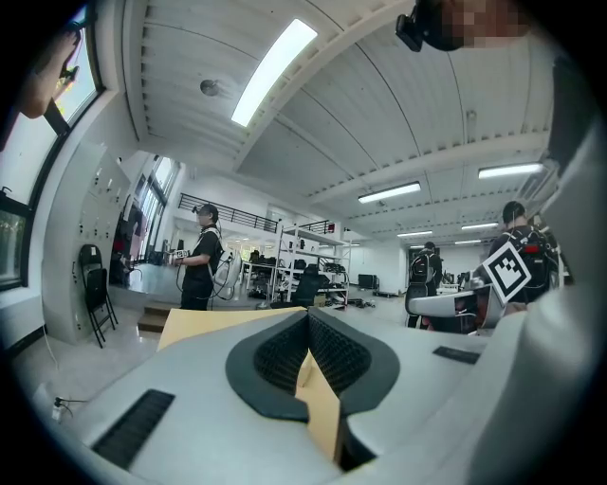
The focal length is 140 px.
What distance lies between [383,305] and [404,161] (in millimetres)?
4291

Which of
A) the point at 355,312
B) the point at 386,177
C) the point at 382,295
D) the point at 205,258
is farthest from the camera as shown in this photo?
the point at 382,295

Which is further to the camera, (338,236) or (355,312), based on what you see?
(338,236)

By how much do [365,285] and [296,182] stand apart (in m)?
5.275

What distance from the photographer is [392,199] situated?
3041mm

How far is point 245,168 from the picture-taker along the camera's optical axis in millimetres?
2469

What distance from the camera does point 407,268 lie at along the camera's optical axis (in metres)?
5.795

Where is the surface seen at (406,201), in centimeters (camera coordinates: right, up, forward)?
(247.5, 99.3, 300.0)

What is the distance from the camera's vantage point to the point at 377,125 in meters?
1.354

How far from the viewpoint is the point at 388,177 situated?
207.8cm

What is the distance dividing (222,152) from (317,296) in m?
3.297

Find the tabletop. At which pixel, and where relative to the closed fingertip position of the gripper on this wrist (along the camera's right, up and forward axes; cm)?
[205, 322], offset (-52.7, -36.9, 49.2)

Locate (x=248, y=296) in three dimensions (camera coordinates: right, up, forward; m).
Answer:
(-1.239, -1.207, 2.954)

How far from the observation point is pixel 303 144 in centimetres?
186.2

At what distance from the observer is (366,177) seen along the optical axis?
2.351m

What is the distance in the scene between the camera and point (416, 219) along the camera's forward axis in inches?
152.39

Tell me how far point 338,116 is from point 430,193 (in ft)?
8.655

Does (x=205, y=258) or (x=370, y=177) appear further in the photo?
(x=370, y=177)
